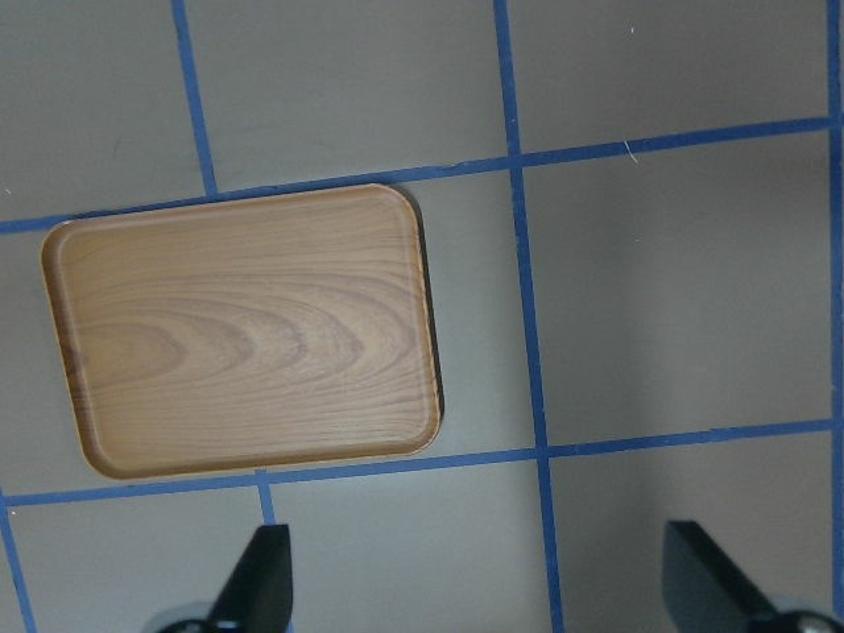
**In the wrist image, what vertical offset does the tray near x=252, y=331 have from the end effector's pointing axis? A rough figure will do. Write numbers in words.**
up eight millimetres

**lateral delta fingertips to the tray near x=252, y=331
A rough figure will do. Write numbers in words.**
left one hundred fifty-nine millimetres

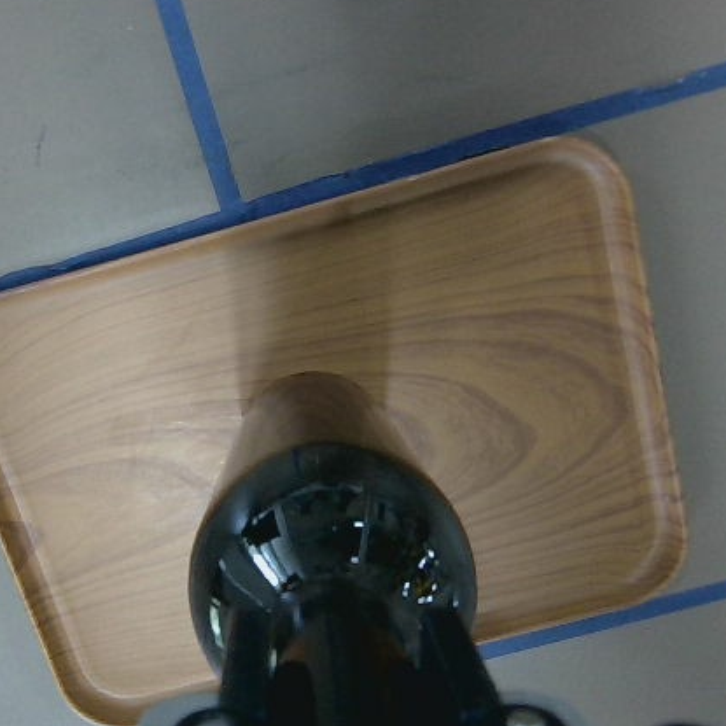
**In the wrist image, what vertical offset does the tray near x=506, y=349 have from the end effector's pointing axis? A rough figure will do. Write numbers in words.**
up forty-three millimetres

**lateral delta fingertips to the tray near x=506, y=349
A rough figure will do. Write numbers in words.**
right eighty-seven millimetres

